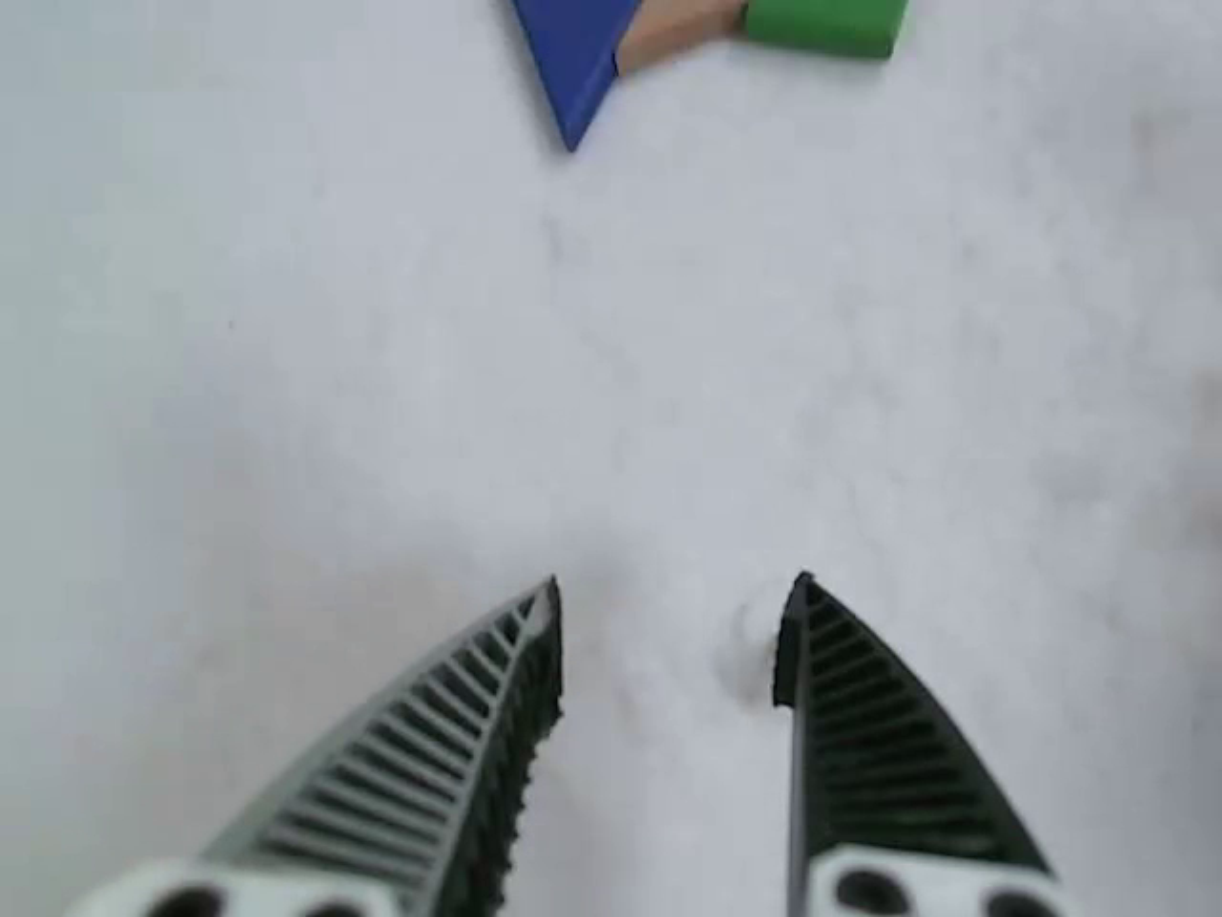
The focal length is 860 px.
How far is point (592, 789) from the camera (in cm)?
16.5
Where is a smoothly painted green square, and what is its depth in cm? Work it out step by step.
Position in the image: (837, 27)
Opposite edges: (745, 28), (898, 28)
Apparent span = 898 - 745 = 153 px
Actual span ≈ 3.4 cm
Depth = focal length × actual span / apparent span = 860 × 3.4 / 153 = 19.1 cm
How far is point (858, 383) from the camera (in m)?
0.174
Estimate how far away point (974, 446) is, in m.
0.166
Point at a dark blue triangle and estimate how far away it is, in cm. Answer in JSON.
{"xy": [575, 37], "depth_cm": 20.7}
